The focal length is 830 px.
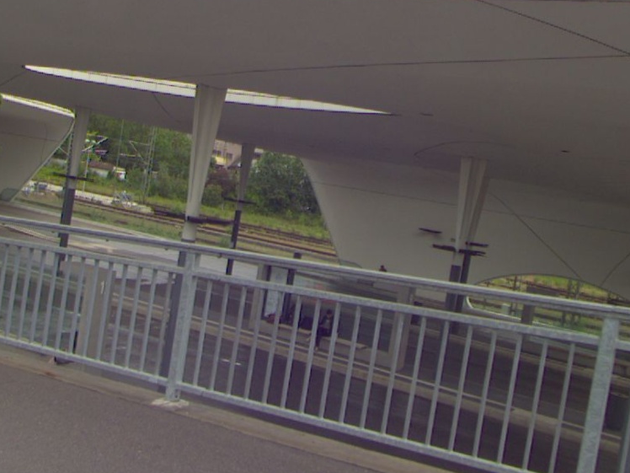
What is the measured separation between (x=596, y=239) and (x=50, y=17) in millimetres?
35120

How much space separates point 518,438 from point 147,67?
12721mm

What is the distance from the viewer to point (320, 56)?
12736mm

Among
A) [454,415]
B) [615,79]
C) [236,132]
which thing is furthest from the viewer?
[236,132]

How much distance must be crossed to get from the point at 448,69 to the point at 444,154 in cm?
1414

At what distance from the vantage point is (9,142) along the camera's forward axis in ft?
211

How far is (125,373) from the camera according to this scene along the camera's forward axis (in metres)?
20.4

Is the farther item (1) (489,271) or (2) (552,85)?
(1) (489,271)

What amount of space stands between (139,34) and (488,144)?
11.3m

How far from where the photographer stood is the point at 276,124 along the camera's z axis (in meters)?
27.9

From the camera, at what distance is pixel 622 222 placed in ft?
141

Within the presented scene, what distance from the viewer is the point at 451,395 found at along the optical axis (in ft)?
77.7

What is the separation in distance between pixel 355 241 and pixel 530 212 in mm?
10492

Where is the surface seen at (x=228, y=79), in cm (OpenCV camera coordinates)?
(-164, -284, 1559)

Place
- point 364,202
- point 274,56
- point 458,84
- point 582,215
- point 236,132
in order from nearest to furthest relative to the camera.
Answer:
1. point 458,84
2. point 274,56
3. point 236,132
4. point 582,215
5. point 364,202

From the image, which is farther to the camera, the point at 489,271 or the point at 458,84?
the point at 489,271

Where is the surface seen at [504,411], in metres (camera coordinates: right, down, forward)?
(5.15, 4.58, 23.01)

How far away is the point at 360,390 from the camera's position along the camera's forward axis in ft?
76.6

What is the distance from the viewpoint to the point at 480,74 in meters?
11.8

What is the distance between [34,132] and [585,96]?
57274mm

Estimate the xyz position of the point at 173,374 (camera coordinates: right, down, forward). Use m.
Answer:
(-3.07, 2.89, 17.89)

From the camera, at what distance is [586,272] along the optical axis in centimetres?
4387

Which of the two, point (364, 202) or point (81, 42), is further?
point (364, 202)
